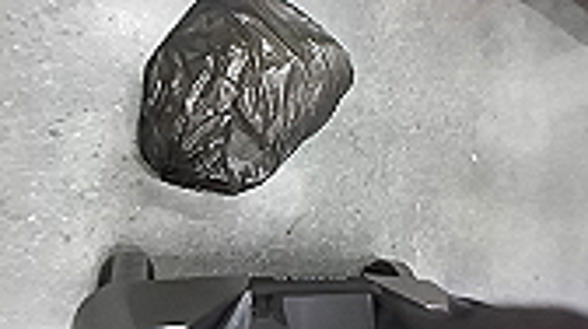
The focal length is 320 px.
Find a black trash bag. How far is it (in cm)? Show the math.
Pixel: (250, 71)
Opposite edges: (168, 39), (296, 149)
Size in pixels = √((296 − 168)² + (149 − 39)²) = 169 px
Physical size ≈ 25.9 cm
Distance from the camera = focal length × physical size / size in pixels = 320 × 25.9 / 169 = 49.0 cm
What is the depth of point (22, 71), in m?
0.511
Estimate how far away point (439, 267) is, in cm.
98.8
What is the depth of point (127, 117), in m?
0.582
